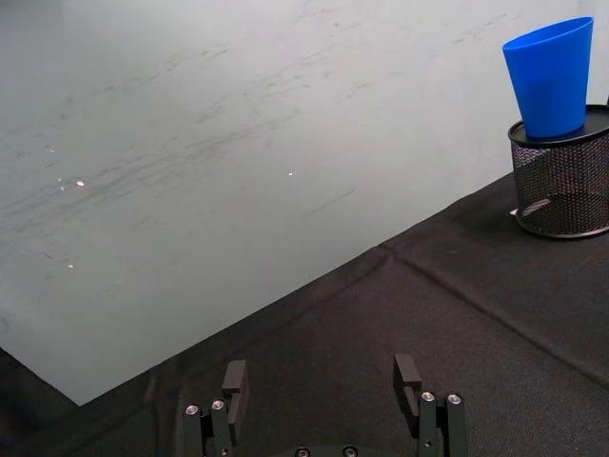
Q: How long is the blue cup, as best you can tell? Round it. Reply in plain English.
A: The estimate for the length of the blue cup is 10 centimeters.
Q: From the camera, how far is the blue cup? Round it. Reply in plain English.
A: From the lens, the blue cup is about 29 centimeters away.
